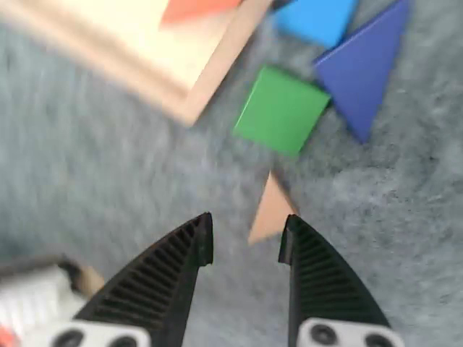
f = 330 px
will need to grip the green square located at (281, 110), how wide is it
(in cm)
3.4 cm
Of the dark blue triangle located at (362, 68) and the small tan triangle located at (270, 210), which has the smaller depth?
the dark blue triangle
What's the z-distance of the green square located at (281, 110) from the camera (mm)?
154 mm
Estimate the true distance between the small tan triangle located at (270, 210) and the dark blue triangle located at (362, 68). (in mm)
83 mm
